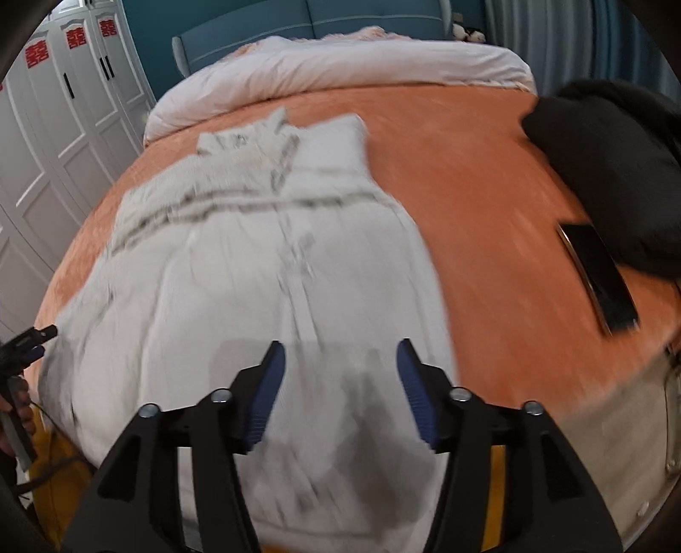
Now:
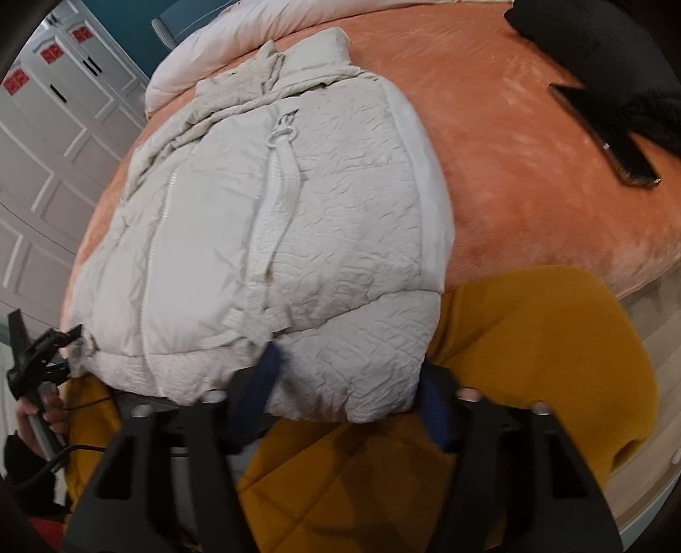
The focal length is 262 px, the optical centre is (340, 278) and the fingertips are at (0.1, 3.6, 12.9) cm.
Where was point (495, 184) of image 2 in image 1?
[495, 358]
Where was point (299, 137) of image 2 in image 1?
[316, 285]
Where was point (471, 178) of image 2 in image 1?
[475, 354]
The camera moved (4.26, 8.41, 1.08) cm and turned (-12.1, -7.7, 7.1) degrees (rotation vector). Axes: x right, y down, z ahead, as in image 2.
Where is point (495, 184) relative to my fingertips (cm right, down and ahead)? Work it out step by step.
Same point in image 1: (495, 358)
Lens distortion: too large to triangulate
Depth ≈ 16.4 cm
Right of the camera ≈ 11.7 cm
Down from the camera ≈ -7.1 cm
From the fingertips = (right, down, depth) - fingertips = (11.7, -7.1, 16.4) - (0.1, 3.6, 12.9) = (11.6, -10.7, 3.5) cm
Between the fingers? no
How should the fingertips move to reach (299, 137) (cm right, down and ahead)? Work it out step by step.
Same point in image 1: (316, 285)
Lens distortion: too large to triangulate
Depth ≈ 19.9 cm
Right of the camera ≈ -3.5 cm
Down from the camera ≈ -12.0 cm
From the fingertips = (right, down, depth) - fingertips = (-3.5, -12.0, 19.9) - (0.1, 3.6, 12.9) = (-3.6, -15.6, 7.0) cm
Between the fingers? no
